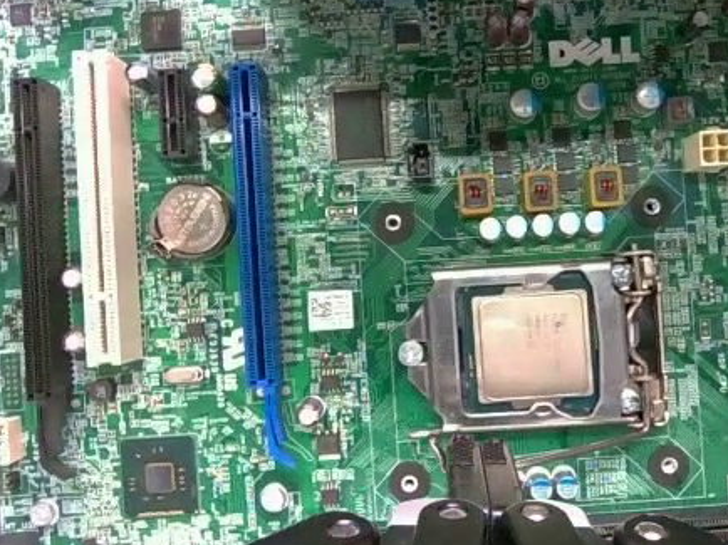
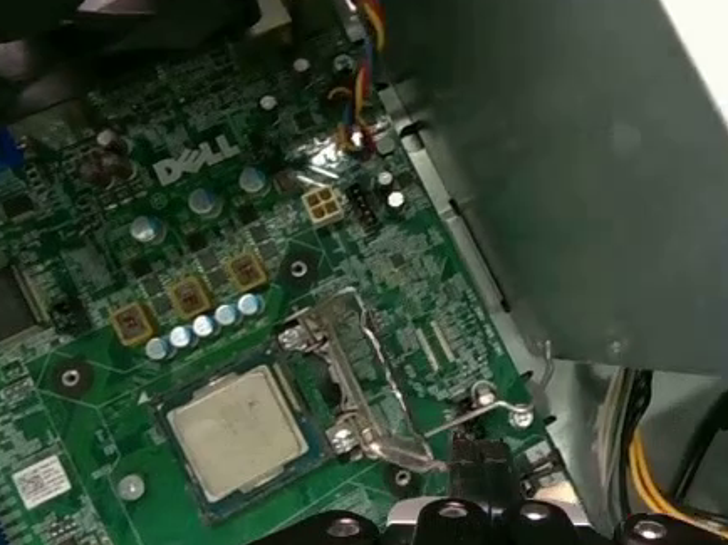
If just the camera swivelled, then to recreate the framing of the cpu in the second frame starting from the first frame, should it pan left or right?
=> right
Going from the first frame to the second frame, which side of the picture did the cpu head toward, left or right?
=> left
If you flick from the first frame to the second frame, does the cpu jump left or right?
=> left
